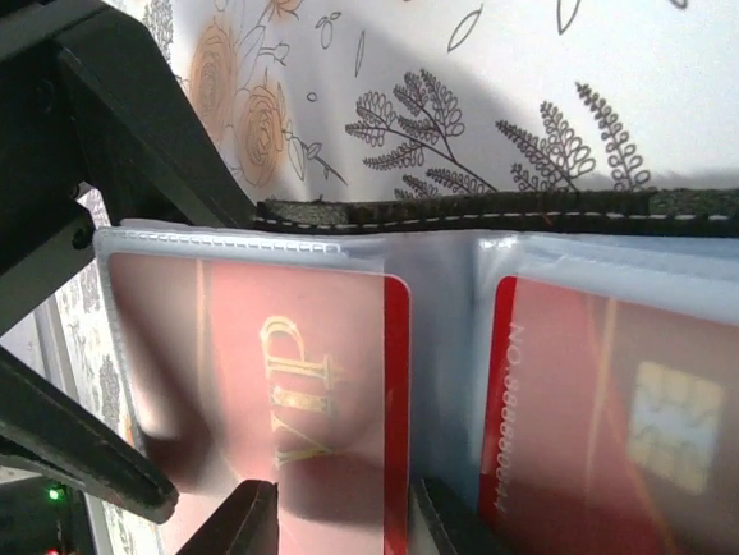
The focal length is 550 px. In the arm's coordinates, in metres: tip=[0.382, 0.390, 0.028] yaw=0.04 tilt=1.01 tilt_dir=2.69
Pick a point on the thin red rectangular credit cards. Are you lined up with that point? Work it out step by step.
Thin red rectangular credit cards: at (691, 422)
Where the gripper would land if lowered vertically: (349, 507)
Offset right in the picture ≈ 0.052 m
Offset up in the picture ≈ 0.023 m
Picture right, in the arm's axes = (cos(yaw), sin(yaw)) = (cos(0.04), sin(0.04)) = (0.999, 0.040)
Picture up, in the arm's axes = (-sin(yaw), cos(yaw)) = (-0.040, 0.999)
Move = offset right × picture right + offset up × picture up = 0.052 × (0.999, 0.040) + 0.023 × (-0.040, 0.999) = (0.051, 0.025) m
New position = tip + move = (0.382, 0.390) + (0.051, 0.025) = (0.433, 0.415) m
Distance to move = √(0.051² + 0.025²) = 0.057 m
Lined up (within 0.02 m)? 0.057 ≥ 0.02, so no
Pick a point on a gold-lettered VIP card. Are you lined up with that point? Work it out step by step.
Gold-lettered VIP card: at (293, 385)
Where the gripper would land if lowered vertically: (349, 507)
Offset right in the picture ≈ 0.000 m
Offset up in the picture ≈ 0.022 m
Picture right, in the arm's axes = (cos(yaw), sin(yaw)) = (cos(0.04), sin(0.04)) = (0.999, 0.040)
Picture up, in the arm's axes = (-sin(yaw), cos(yaw)) = (-0.040, 0.999)
Move = offset right × picture right + offset up × picture up = 0.000 × (0.999, 0.040) + 0.022 × (-0.040, 0.999) = (-0.001, 0.022) m
New position = tip + move = (0.382, 0.390) + (-0.001, 0.022) = (0.381, 0.412) m
Distance to move = √((-0.001)² + 0.022²) = 0.022 m
Lined up (within 0.02 m)? 0.022 ≥ 0.02, so no
